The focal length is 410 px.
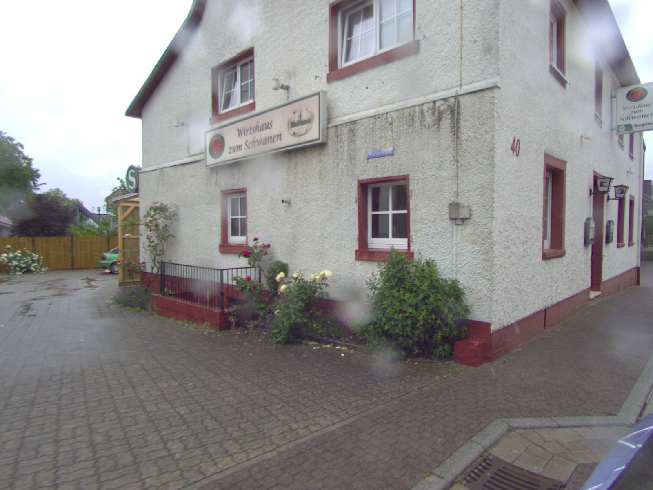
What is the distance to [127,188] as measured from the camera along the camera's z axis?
1194cm

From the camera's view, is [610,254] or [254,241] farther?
[610,254]

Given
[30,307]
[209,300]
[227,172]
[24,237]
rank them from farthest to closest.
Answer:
[24,237], [30,307], [209,300], [227,172]

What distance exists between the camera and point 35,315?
362 inches

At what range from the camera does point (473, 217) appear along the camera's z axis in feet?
16.8

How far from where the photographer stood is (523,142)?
5571mm

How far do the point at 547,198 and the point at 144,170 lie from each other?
32.7 ft

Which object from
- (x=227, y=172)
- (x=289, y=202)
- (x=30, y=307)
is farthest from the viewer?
(x=30, y=307)

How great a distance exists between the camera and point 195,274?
958 cm

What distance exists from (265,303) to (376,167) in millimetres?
2902

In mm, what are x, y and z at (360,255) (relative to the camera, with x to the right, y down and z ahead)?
(508, 158, 6238)

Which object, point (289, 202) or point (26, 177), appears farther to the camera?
point (26, 177)

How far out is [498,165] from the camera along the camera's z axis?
4925 millimetres

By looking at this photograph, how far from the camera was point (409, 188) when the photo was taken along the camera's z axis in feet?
18.4

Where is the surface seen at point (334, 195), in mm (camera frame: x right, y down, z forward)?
(131, -766, 6561)

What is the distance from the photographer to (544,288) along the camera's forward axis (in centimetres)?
644

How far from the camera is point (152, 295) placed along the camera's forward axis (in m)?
10.3

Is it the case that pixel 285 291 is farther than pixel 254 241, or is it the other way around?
pixel 254 241

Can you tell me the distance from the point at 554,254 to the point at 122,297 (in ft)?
32.3

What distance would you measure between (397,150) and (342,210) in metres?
1.29

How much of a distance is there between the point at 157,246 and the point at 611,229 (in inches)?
455

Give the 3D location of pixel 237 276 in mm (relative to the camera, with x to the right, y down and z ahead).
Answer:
(-1879, 641, 8465)

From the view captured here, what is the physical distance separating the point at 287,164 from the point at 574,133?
205 inches
